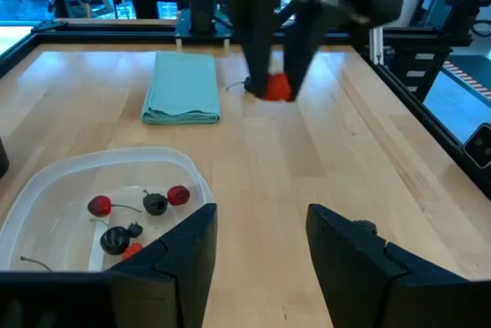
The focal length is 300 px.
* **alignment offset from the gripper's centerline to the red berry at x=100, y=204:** Left: 151 millimeters, down: 82 millimeters
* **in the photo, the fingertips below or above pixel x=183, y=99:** Below
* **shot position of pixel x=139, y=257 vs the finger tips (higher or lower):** Lower
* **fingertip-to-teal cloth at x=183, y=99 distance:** 379 millimeters
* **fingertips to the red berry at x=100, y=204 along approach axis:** 172 millimeters
